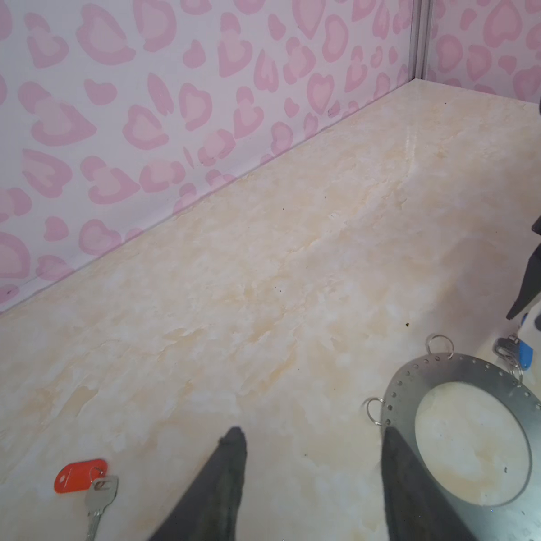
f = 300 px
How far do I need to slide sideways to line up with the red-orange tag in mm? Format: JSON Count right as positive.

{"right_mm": -210}

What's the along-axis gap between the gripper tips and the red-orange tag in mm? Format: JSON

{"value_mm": 109}

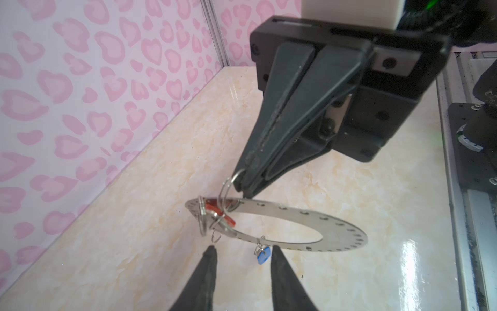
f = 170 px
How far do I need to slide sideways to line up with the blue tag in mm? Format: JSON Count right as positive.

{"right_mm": 37}

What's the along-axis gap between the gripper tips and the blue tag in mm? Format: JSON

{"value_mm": 122}

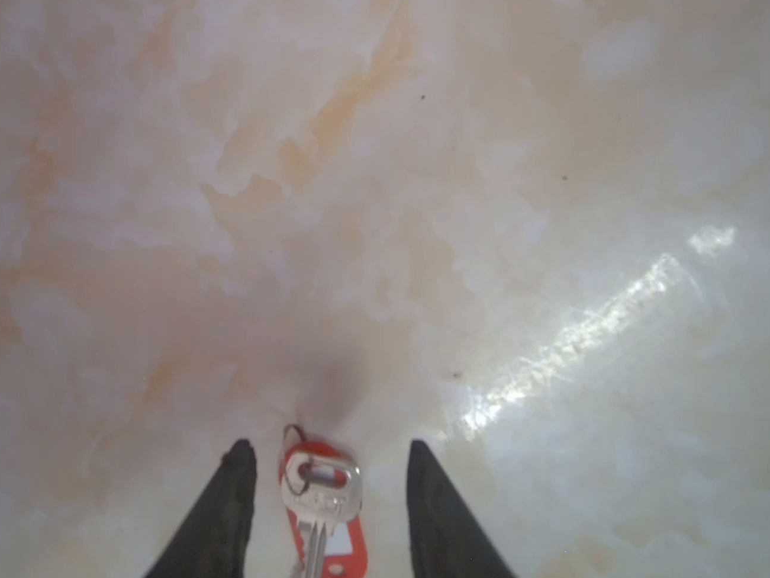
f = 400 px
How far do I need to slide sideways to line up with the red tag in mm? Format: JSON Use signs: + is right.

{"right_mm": 7}

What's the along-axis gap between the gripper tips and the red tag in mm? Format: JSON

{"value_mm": 9}

